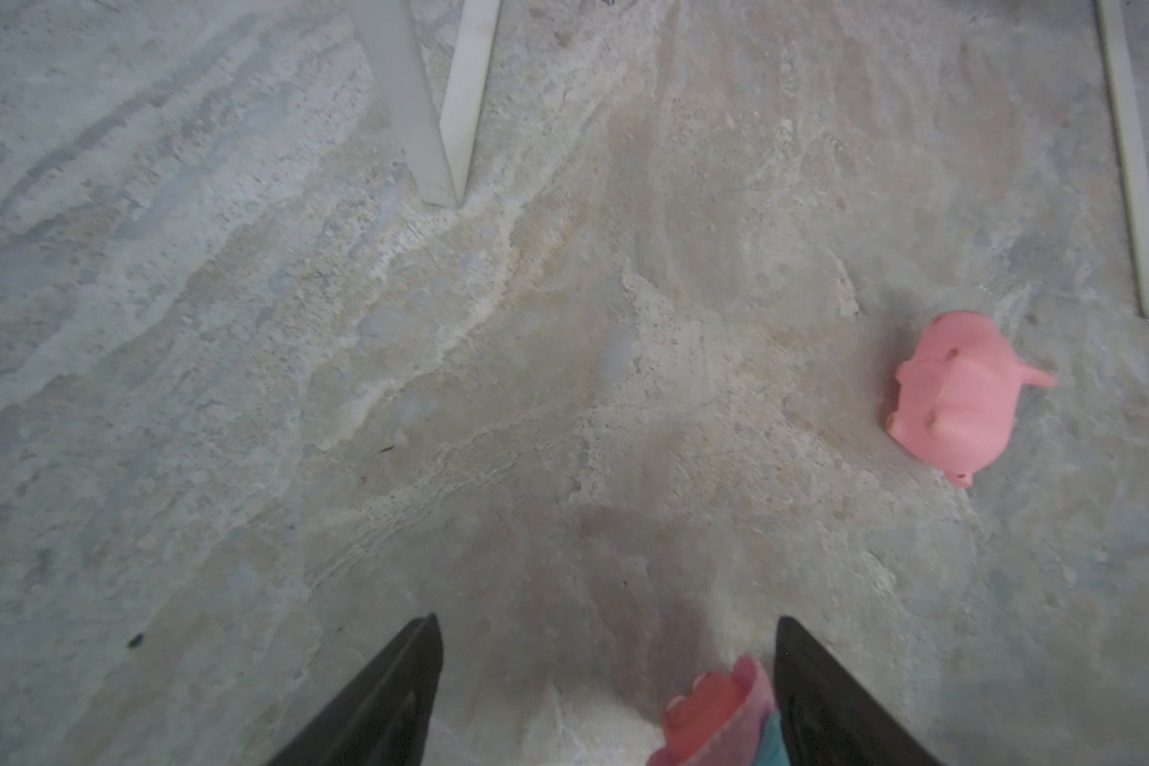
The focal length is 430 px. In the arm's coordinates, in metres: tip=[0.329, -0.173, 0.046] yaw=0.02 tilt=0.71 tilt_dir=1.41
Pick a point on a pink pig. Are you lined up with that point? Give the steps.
Pink pig: at (962, 377)
Where the gripper would land if lowered vertically: (588, 600)
Gap right in the image ≈ 0.108 m
Gap up in the image ≈ 0.060 m
Image right, in the arm's axes = (cos(yaw), sin(yaw)) = (cos(0.02), sin(0.02)) = (1.000, 0.020)
Image up, in the arm's axes = (-sin(yaw), cos(yaw)) = (-0.020, 1.000)
Move = gap right × image right + gap up × image up = 0.108 × (1.000, 0.020) + 0.060 × (-0.020, 1.000) = (0.107, 0.062) m
Goal = tip + move = (0.329, -0.173) + (0.107, 0.062) = (0.436, -0.111) m
Distance to move = √(0.107² + 0.062²) = 0.124 m
Lined up (within 0.02 m)? 0.124 ≥ 0.02, so no
